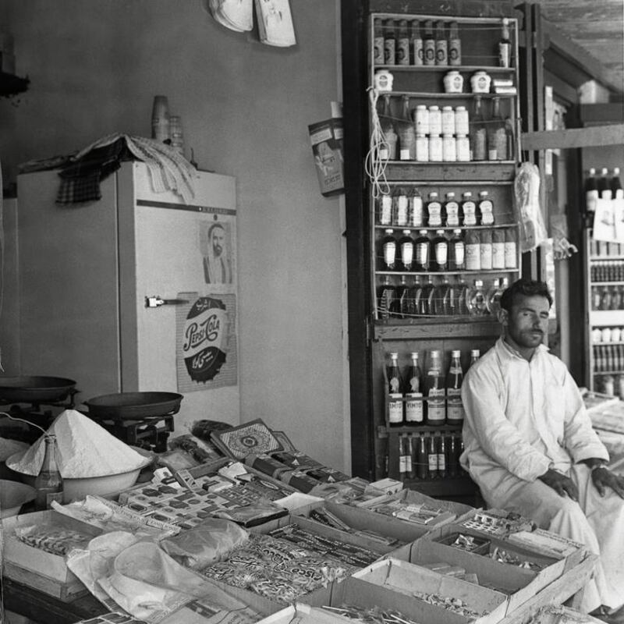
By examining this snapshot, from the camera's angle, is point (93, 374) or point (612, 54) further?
point (612, 54)

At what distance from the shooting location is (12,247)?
534 cm

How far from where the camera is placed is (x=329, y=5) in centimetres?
486

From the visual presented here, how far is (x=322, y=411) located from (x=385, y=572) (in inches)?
118

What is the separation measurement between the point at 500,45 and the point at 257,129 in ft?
5.19

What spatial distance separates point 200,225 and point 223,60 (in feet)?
3.66

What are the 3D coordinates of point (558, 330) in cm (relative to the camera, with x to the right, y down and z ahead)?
(199, 15, 645)

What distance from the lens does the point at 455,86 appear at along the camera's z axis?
4727mm

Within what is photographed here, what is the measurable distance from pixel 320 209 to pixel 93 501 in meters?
2.90

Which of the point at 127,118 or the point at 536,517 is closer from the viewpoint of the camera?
the point at 536,517

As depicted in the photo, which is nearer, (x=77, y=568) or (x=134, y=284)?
(x=77, y=568)

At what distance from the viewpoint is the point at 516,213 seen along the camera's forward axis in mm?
4754

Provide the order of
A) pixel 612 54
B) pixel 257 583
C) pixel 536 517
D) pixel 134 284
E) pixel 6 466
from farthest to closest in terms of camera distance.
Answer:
pixel 612 54 > pixel 134 284 > pixel 536 517 > pixel 6 466 > pixel 257 583

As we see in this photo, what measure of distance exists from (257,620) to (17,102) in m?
5.47

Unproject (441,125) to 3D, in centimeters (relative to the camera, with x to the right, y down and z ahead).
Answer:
(76, -110, 472)

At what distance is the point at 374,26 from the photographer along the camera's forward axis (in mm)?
4641

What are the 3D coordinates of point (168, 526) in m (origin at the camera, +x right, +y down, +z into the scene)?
(-0.41, 0.61, 2.26)

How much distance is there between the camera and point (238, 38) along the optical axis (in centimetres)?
515

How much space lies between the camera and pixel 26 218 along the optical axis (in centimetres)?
525

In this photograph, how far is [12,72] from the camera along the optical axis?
6.02m

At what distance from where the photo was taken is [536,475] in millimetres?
3586

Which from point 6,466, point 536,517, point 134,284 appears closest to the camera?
point 6,466

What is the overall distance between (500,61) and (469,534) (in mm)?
3337
